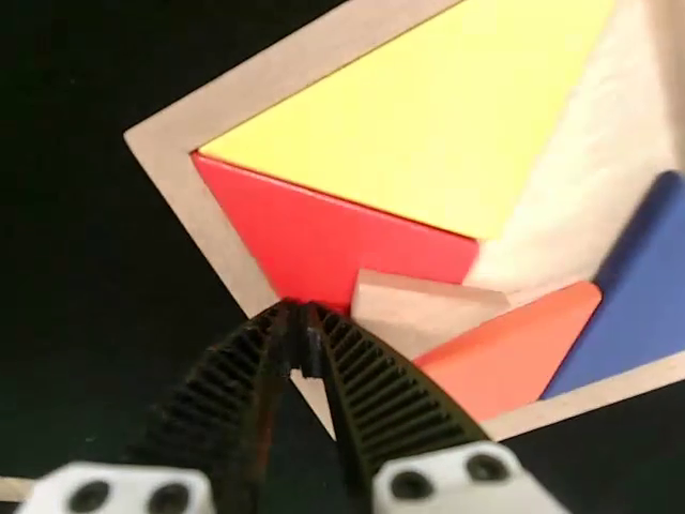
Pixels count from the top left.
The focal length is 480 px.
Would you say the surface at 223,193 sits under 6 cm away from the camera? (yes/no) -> no
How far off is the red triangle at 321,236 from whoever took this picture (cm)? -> 12
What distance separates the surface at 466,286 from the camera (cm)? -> 13
